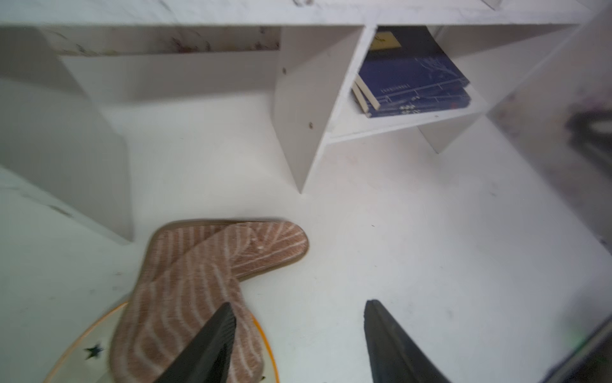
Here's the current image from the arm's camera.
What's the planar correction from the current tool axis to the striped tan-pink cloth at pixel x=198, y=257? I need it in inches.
You'd move 4.9 in to the left and 3.7 in down.
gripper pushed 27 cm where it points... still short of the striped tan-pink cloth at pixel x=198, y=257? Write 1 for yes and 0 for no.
0
